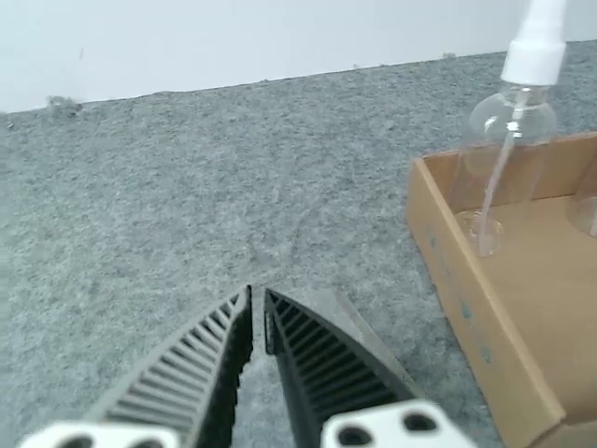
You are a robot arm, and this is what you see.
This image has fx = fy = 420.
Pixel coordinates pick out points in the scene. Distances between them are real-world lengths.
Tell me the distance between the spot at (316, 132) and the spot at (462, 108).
158 mm
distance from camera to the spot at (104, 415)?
80 mm
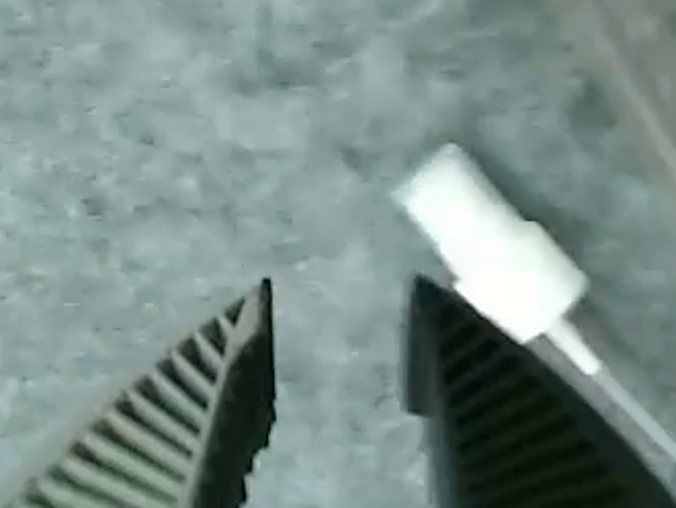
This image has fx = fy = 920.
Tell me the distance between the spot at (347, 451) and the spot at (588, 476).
124 mm
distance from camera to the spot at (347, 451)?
214 mm
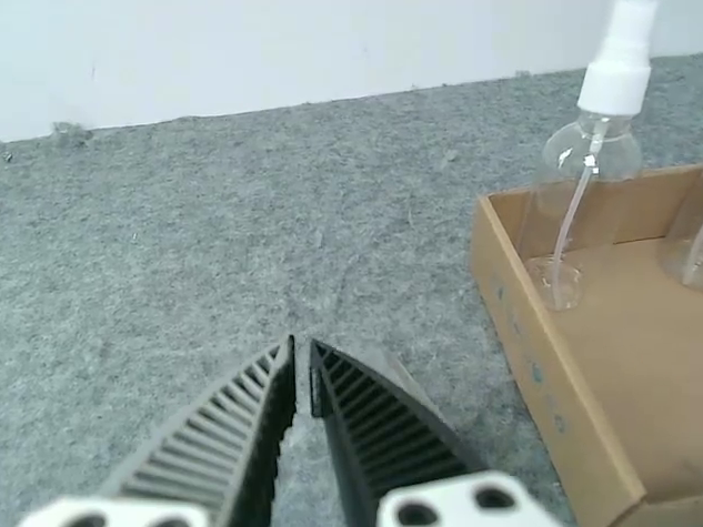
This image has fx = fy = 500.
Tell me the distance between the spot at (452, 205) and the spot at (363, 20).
229 mm
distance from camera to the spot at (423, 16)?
502 mm
